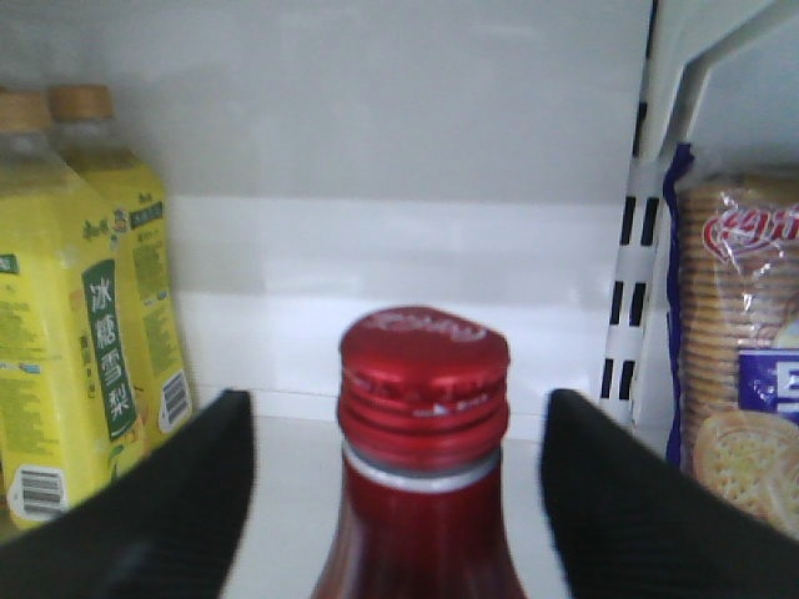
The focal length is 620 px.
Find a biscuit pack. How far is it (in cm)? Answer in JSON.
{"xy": [743, 362], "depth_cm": 26.1}
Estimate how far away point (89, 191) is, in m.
0.293
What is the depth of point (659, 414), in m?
0.362
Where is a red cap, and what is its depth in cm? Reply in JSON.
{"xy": [425, 367], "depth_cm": 8.6}
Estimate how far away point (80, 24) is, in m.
0.344
